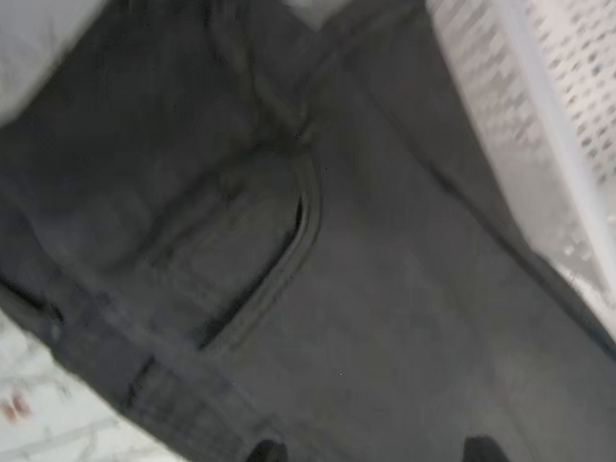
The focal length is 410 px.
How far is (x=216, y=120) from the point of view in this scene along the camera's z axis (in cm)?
21.8

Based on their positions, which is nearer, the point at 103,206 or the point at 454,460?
the point at 103,206

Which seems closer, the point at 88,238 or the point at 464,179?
the point at 88,238

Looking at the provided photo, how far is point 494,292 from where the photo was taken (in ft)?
0.85

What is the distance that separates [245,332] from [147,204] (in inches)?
3.07

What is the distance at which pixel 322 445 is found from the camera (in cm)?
24.2

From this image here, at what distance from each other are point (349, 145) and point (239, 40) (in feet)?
0.25

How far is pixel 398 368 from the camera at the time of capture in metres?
0.25

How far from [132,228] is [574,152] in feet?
0.67

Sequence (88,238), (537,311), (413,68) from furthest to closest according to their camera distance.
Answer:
(537,311) > (413,68) > (88,238)

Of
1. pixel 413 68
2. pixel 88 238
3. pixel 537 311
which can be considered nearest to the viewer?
pixel 88 238

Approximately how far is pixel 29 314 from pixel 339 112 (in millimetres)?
179

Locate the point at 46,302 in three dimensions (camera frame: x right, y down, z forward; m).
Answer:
(-0.123, 0.032, 0.220)

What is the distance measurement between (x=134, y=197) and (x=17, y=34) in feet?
0.30

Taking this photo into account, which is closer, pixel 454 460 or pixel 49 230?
pixel 49 230

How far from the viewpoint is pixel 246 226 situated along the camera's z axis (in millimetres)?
220

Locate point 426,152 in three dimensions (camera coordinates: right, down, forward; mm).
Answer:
(73, -45, 242)

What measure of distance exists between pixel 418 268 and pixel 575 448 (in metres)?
0.18

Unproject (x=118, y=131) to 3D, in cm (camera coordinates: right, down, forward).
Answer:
(-9.2, -4.6, 22.0)

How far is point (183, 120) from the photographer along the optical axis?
218mm

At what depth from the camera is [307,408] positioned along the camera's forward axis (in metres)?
0.24

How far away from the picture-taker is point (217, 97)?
0.22 metres

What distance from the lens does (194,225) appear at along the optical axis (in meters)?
0.22
